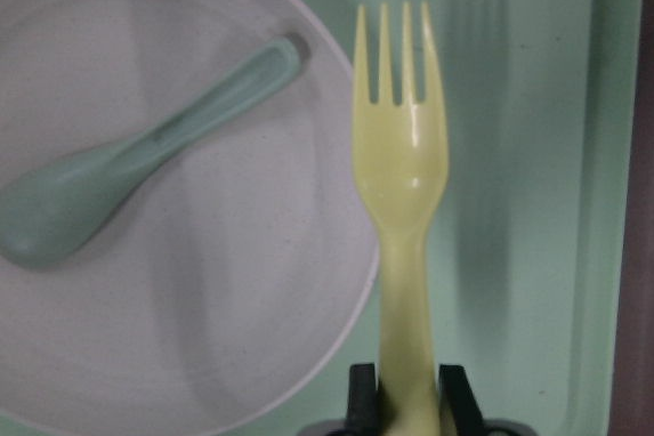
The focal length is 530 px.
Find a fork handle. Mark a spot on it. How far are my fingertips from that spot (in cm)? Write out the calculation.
Where the fingertips would meet: at (407, 402), depth ≈ 16.0 cm
Fork handle: at (409, 404), depth ≈ 14.6 cm
Forward = object depth - fingertip depth = 14.6 - 16.0 = -1.4 cm
Right of the fingertips ≈ -0.1 cm
Down from the fingertips ≈ -0.5 cm
Distance = √(forward² + right² + down²) = √((-1.4)² + (-0.1)² + (-0.5)²) = 1.5 cm
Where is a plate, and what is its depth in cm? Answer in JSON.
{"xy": [221, 288], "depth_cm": 22.8}
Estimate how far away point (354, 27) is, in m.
0.211
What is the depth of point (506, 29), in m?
0.214
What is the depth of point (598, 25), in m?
0.215
